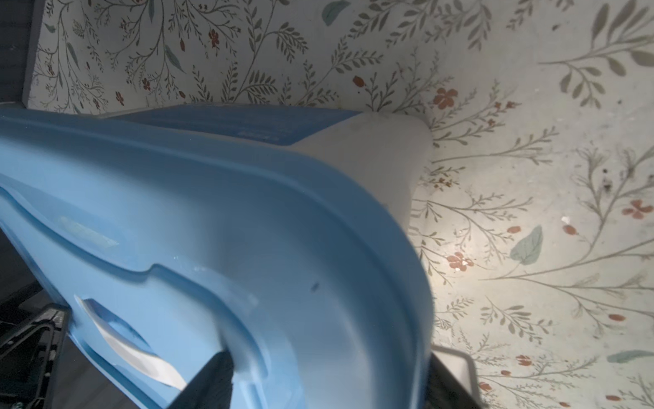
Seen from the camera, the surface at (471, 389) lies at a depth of 12 in.
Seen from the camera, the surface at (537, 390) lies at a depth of 10 in.
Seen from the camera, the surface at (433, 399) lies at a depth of 3 in.
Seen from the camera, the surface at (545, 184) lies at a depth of 7 in.
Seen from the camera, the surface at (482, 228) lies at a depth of 9 in.
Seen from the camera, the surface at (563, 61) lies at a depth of 6 in.
